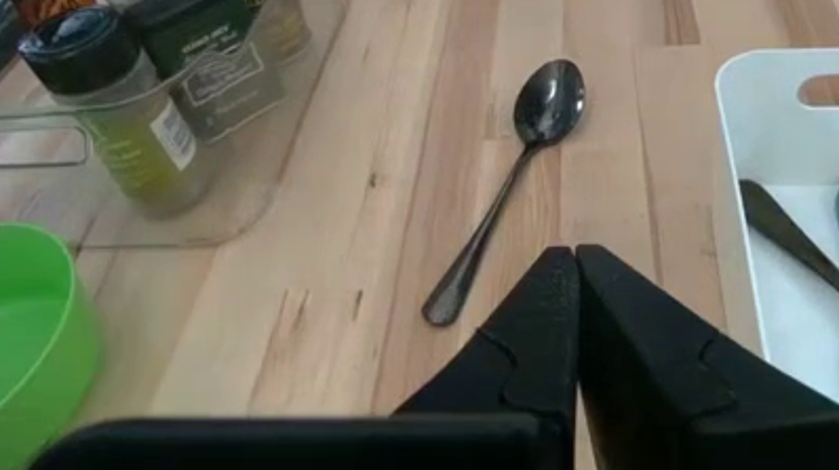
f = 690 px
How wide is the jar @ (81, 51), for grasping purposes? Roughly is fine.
Just about 4 centimeters.

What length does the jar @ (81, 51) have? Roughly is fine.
I make the jar @ (81, 51) about 11 centimeters.

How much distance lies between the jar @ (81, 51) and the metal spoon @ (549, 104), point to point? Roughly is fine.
It comes to 23 centimeters.

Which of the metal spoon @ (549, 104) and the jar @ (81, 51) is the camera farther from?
The more distant is the metal spoon.

